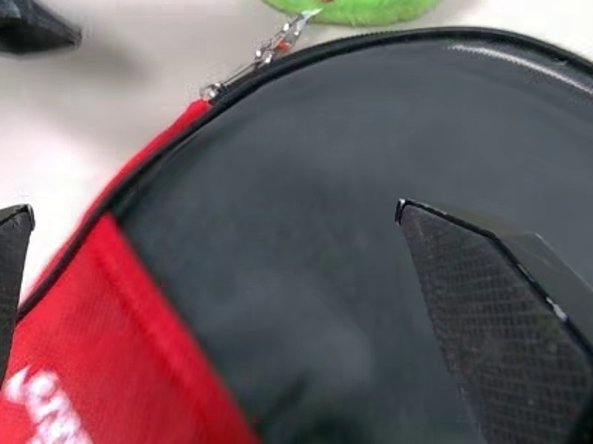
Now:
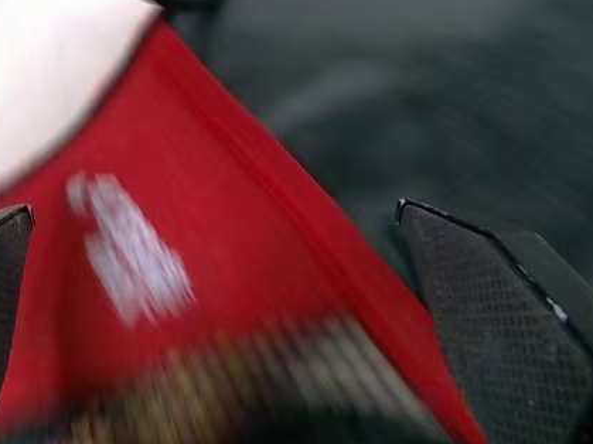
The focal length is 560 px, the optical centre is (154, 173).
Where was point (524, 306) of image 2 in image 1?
on the gripper
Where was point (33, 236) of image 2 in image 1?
on the gripper
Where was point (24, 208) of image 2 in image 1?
on the gripper
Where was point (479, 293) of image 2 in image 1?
on the gripper
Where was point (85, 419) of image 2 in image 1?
out of view
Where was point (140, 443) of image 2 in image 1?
out of view
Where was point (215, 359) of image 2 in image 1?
out of view
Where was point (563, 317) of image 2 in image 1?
on the gripper
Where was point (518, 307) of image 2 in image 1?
on the gripper
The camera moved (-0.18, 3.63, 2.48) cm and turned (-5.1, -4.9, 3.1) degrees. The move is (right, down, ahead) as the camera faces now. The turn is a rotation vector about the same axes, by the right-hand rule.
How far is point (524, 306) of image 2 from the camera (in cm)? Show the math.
Match in image 1: it moves with the camera, so can't triangulate
Estimated depth ≈ 6.9 cm
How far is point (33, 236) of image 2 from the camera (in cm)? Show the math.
Match in image 1: it moves with the camera, so can't triangulate
Estimated depth ≈ 11.6 cm
